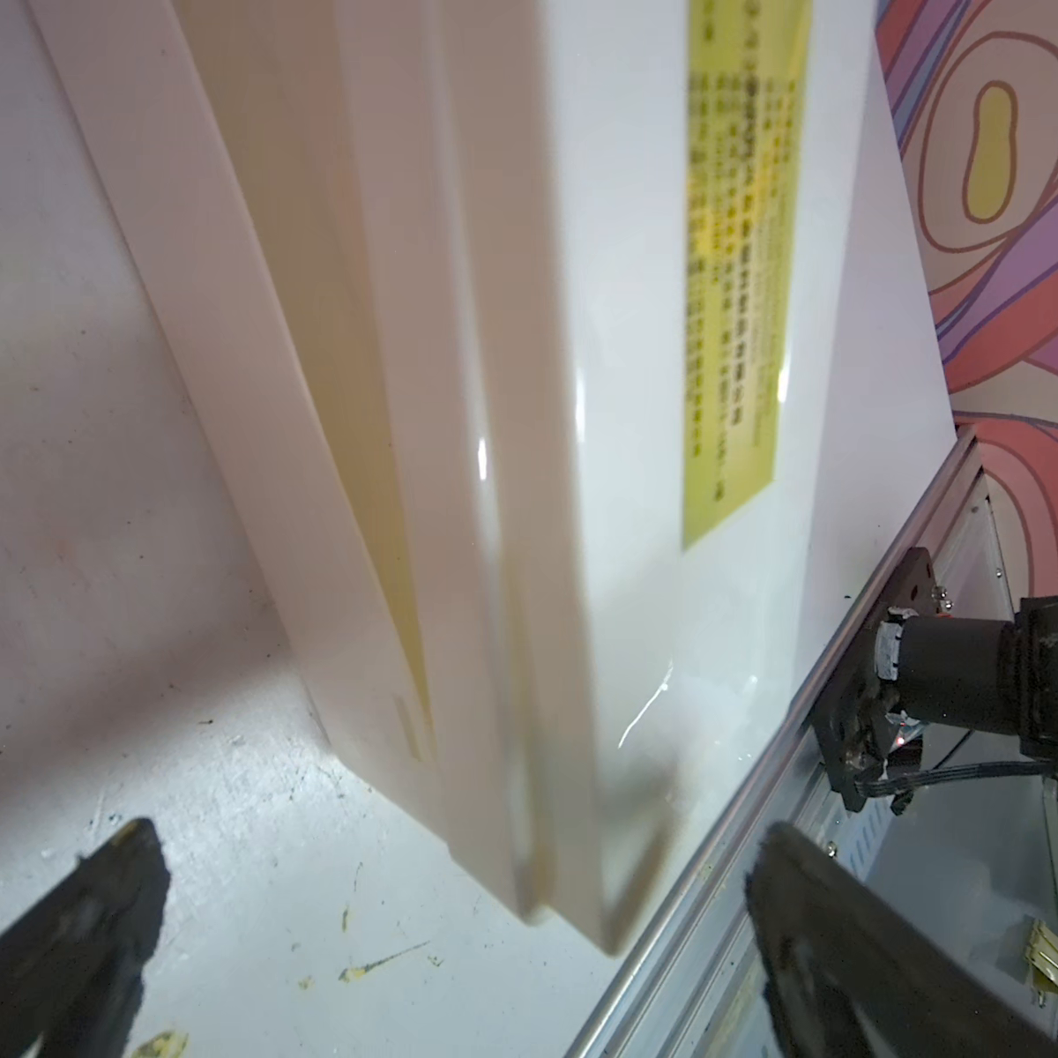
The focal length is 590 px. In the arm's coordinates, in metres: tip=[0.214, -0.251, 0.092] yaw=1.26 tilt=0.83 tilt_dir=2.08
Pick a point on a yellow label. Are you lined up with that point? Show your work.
Yellow label: pixel (748, 38)
Spot straight below the gripper: (274, 747)
Error right in the image ≈ 0.010 m
Error up in the image ≈ 0.103 m
Image right, in the arm's axes = (cos(yaw), sin(yaw)) = (cos(1.26), sin(1.26)) = (0.306, 0.952)
Image up, in the arm's axes = (-sin(yaw), cos(yaw)) = (-0.952, 0.306)
Move = error right × image right + error up × image up = 0.010 × (0.306, 0.952) + 0.103 × (-0.952, 0.306) = (-0.095, 0.041) m
Goal = tip + move = (0.214, -0.251) + (-0.095, 0.041) = (0.119, -0.210) m
Distance to move = √((-0.095)² + 0.041²) = 0.103 m
Lined up (within 0.02 m)? 0.103 ≥ 0.02, so no
